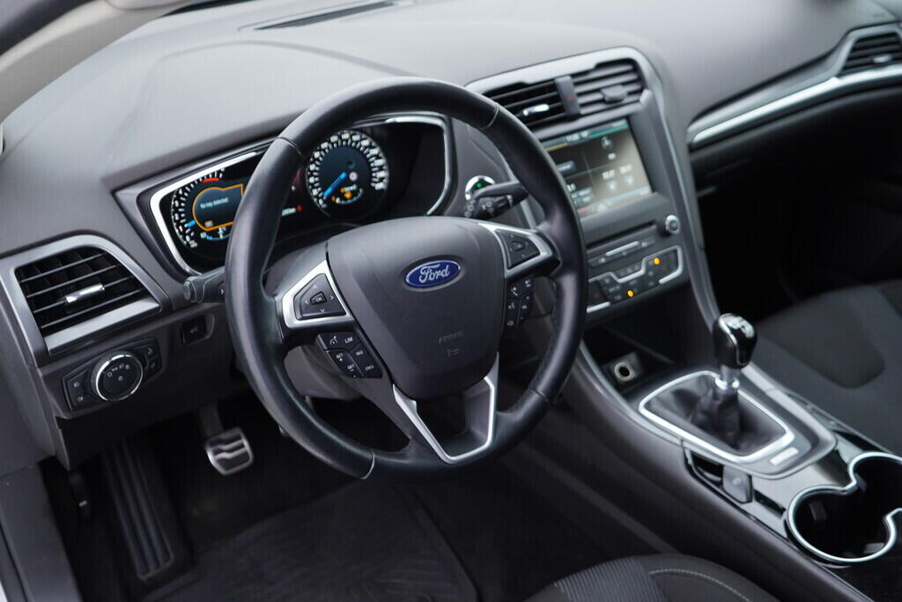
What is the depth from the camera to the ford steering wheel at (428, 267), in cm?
87.1
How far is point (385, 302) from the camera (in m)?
0.821
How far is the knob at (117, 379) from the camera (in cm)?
88.0
